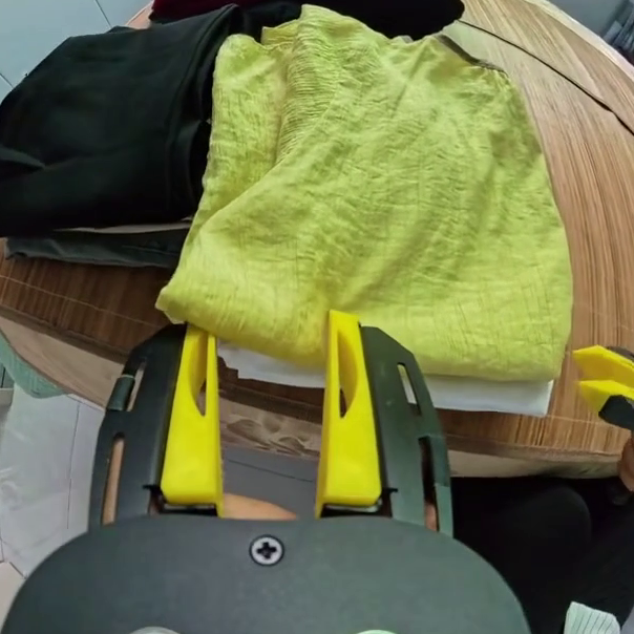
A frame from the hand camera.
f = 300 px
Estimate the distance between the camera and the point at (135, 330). 269 millimetres
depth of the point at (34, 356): 309 millimetres
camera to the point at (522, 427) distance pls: 282 millimetres
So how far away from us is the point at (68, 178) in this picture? 187 millimetres
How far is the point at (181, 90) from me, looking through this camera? 187 millimetres
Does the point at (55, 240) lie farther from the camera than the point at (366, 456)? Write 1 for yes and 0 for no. 1
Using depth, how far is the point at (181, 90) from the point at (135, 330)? 235 millimetres
